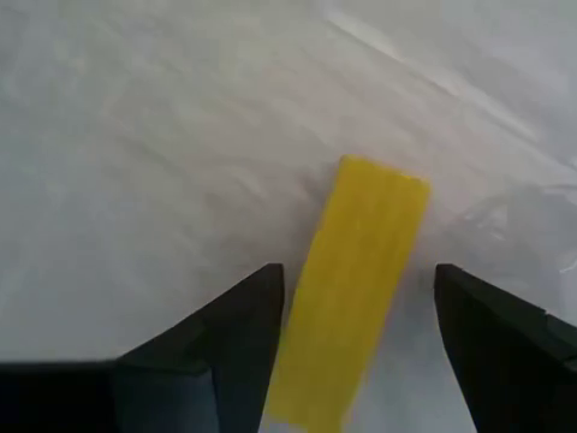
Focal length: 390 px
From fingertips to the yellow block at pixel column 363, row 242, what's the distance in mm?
13 mm
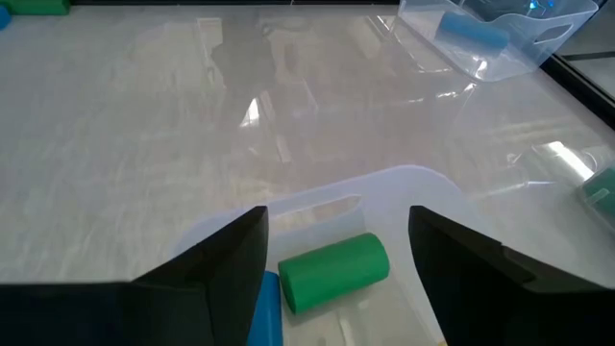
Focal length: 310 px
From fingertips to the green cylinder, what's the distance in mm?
74 mm
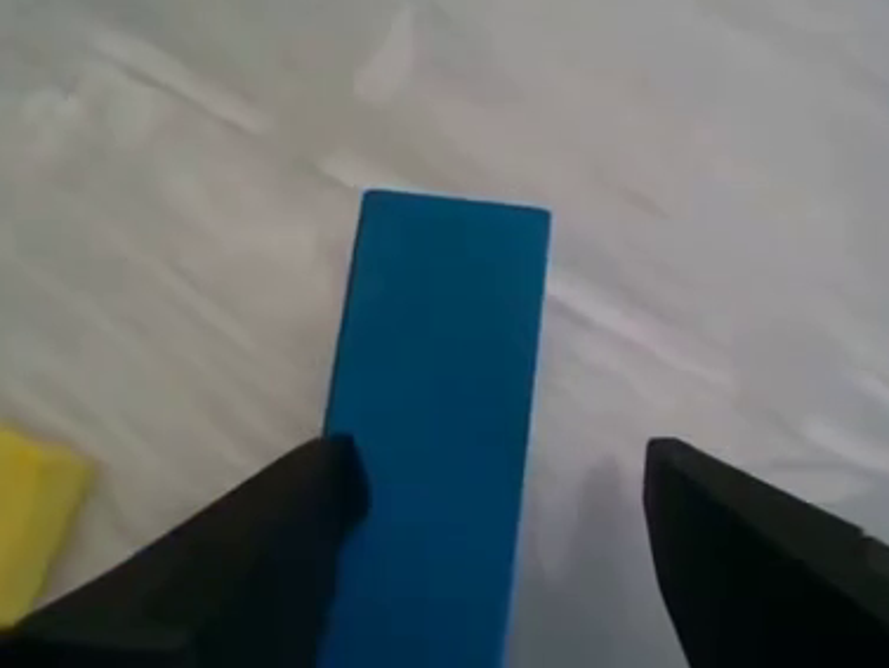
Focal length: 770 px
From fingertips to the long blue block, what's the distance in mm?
19 mm
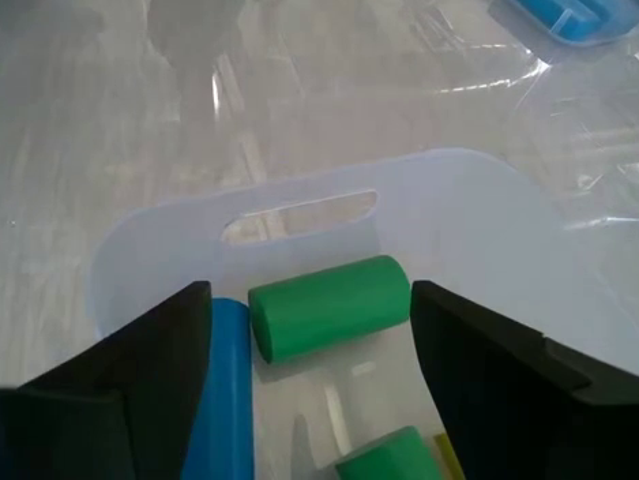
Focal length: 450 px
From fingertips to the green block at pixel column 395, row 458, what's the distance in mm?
71 mm
